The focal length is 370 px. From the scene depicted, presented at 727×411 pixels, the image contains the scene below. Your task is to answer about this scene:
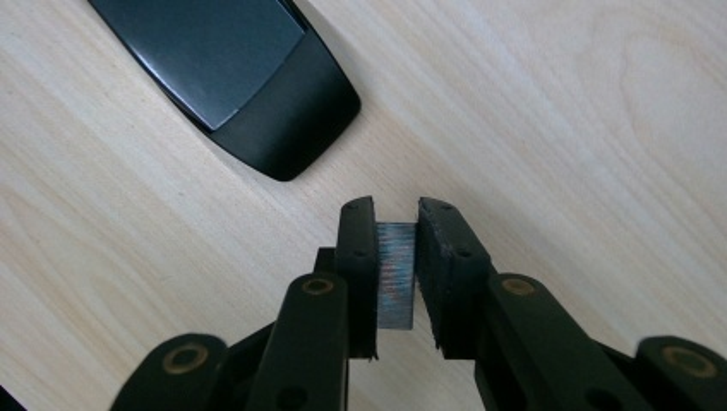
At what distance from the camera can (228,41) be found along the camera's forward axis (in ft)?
0.371

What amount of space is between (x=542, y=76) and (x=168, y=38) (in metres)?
0.120

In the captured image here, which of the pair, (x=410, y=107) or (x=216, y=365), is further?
(x=410, y=107)

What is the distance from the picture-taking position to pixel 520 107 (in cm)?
12.3

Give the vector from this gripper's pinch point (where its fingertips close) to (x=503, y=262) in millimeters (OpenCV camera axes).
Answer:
(40, 11, 17)

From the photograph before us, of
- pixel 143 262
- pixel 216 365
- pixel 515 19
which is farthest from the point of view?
pixel 143 262

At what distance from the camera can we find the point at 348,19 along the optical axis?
0.125 meters

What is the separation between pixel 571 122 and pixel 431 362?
96 mm

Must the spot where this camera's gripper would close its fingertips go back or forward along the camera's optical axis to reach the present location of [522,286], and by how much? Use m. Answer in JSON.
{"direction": "back", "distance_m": 0.040}

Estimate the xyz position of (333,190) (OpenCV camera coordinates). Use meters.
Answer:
(-0.010, -0.006, 0.131)

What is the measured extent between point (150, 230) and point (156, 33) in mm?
69

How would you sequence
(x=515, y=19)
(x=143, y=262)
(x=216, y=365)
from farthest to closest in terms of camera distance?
(x=143, y=262) > (x=515, y=19) > (x=216, y=365)

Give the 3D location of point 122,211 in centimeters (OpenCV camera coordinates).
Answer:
(-9.1, 0.2, 14.0)

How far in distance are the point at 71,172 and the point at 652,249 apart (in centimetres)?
21.1

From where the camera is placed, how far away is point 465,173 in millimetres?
127

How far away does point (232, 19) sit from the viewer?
0.113 metres

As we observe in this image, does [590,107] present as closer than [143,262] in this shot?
Yes

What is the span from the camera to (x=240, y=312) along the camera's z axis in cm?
14.0

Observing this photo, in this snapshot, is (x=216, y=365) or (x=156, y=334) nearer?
(x=216, y=365)

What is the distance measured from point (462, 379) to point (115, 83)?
166 mm

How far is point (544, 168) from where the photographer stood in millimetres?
124

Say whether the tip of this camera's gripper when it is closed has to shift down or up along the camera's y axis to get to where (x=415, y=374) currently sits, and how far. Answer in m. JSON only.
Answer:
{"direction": "down", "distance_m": 0.053}

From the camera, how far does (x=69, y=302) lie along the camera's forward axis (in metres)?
0.147

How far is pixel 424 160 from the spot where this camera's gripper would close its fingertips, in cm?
3.1

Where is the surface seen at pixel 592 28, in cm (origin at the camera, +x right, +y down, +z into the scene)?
(7.4, -5.7, 11.8)

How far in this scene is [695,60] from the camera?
0.383 ft

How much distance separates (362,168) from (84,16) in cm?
11.5
